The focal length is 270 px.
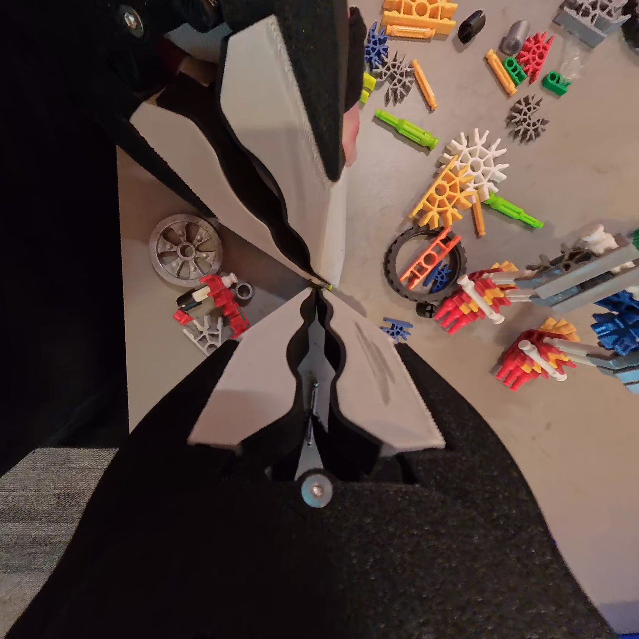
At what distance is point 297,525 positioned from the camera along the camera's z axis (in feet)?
0.15

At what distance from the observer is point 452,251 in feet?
0.51

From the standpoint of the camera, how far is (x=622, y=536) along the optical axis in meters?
0.19

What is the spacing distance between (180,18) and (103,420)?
0.24m

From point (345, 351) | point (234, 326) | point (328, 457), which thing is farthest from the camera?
point (328, 457)

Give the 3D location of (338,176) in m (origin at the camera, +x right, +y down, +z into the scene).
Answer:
(0.006, -0.047, 0.089)

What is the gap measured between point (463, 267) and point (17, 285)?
217 millimetres

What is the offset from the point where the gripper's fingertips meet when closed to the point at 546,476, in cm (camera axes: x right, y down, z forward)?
(15.3, 12.1, 2.9)

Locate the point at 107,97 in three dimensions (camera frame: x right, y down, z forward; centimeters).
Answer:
(-6.7, -7.1, 8.5)

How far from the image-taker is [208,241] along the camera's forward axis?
15.0 centimetres

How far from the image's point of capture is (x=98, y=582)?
41 millimetres

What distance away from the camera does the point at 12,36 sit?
0.12m

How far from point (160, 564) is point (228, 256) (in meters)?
0.14

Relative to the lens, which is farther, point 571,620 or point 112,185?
point 112,185

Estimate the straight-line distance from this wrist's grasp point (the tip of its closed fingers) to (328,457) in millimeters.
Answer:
104

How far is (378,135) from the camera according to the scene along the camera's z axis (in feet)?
0.49

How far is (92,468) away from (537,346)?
1.26 meters

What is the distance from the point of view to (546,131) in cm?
15.3

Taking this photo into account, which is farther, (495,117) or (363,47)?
(495,117)

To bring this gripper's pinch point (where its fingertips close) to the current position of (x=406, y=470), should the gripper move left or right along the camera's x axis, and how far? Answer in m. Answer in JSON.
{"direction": "right", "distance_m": 0.019}

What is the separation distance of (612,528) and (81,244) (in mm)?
385

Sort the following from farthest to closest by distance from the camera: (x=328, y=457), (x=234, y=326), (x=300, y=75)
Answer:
(x=328, y=457) → (x=234, y=326) → (x=300, y=75)

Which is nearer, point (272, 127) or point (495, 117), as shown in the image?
point (272, 127)

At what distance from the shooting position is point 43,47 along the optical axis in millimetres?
75

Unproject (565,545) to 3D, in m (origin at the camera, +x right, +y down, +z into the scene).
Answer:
(0.174, 0.160, 0.190)

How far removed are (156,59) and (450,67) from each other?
149mm

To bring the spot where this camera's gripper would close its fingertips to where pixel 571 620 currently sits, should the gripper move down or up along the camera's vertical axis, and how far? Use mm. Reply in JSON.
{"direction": "down", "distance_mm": 58}
